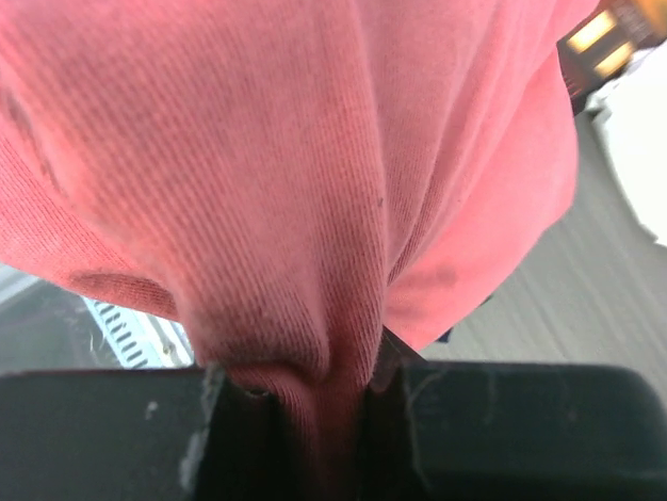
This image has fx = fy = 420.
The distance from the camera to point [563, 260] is 41.0 centimetres.
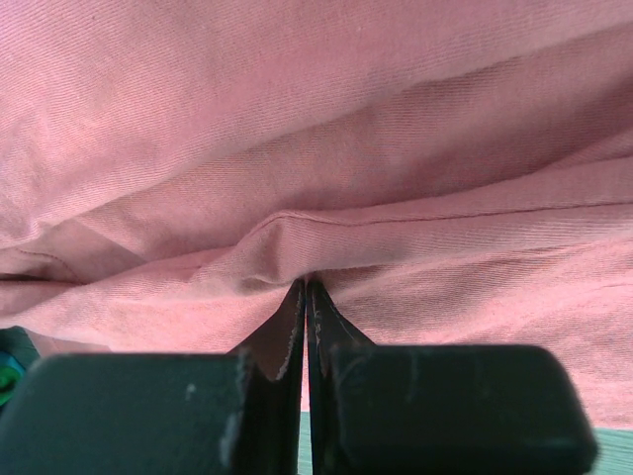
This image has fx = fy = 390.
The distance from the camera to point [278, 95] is 10.3 centimetres.
